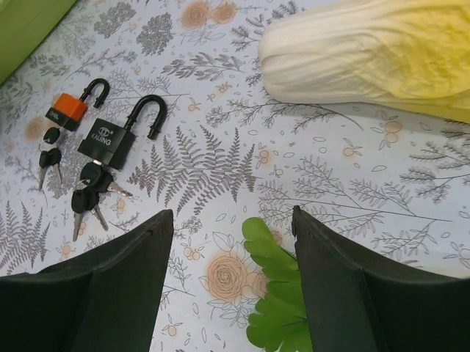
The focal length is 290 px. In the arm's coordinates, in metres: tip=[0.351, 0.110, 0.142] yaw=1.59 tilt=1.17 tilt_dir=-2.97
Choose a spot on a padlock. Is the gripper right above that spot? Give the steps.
Padlock: pixel (67, 111)
Spot straight below the gripper: (282, 234)
Gap right in the picture ~ -0.271 m
Gap up in the picture ~ 0.164 m
Picture right, in the arm's axes = (cos(yaw), sin(yaw)) = (cos(1.59), sin(1.59)) = (-0.019, 1.000)
Picture up, in the arm's axes = (-sin(yaw), cos(yaw)) = (-1.000, -0.019)
Move = gap right * picture right + gap up * picture up = -0.271 * (-0.019, 1.000) + 0.164 * (-1.000, -0.019) = (-0.159, -0.274) m
New position = tip + move = (0.351, 0.110) + (-0.159, -0.274) = (0.192, -0.164) m
Distance to move = sqrt((-0.159)**2 + (-0.274)**2) = 0.317 m
Lined up (within 0.02 m)? 0.317 >= 0.02, so no
